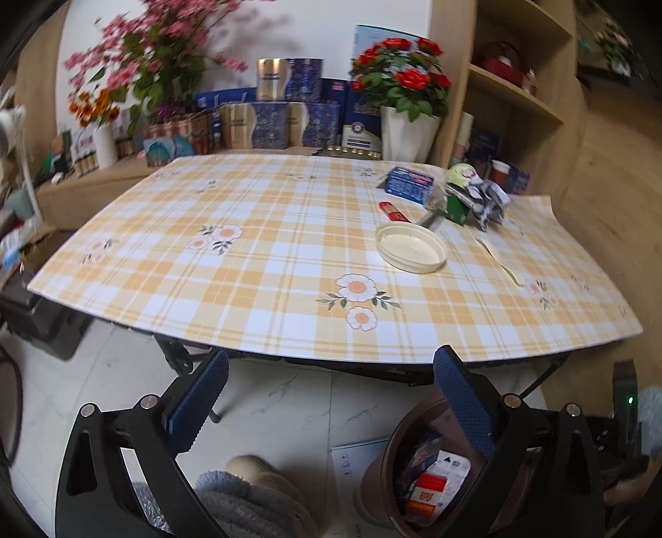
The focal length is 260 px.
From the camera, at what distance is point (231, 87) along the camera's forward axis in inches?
30.43

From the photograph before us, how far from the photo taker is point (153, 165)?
0.62m

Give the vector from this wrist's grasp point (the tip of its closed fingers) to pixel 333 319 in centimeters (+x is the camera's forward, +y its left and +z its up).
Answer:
(8.0, -0.4, -0.2)

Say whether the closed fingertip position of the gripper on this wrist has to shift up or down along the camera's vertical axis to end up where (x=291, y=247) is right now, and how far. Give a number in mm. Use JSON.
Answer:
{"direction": "up", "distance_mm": 66}

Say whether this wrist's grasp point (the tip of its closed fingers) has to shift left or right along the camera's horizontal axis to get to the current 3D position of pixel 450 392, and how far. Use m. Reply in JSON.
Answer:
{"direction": "right", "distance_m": 0.049}

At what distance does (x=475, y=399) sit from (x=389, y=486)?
0.837 ft

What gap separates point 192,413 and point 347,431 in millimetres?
611

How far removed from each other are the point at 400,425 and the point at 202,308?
10.76 inches

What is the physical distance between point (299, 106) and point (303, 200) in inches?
21.62

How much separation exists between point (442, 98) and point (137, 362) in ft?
3.86

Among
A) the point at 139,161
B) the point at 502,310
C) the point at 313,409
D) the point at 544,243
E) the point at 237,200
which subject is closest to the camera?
the point at 502,310

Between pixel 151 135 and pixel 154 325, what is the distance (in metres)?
0.73

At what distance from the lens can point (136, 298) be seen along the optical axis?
7.76 inches

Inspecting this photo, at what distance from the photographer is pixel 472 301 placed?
24.4 cm

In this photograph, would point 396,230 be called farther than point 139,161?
No

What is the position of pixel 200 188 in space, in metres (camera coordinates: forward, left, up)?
(0.403, 0.233, 0.158)

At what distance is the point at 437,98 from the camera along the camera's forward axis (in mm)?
500

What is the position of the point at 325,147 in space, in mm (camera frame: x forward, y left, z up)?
(802, 12, 438)

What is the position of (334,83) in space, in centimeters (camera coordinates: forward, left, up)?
(69.2, -1.8, 65.4)

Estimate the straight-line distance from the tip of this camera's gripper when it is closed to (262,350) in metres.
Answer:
0.07

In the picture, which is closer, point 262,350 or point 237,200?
point 262,350

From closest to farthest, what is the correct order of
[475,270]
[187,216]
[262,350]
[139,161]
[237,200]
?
[262,350] → [475,270] → [187,216] → [237,200] → [139,161]

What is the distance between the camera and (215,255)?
260 millimetres

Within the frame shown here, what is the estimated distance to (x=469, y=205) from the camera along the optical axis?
0.35 meters

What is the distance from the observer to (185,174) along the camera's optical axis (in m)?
0.47

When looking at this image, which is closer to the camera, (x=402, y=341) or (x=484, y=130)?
(x=402, y=341)

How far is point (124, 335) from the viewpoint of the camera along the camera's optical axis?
0.66 m
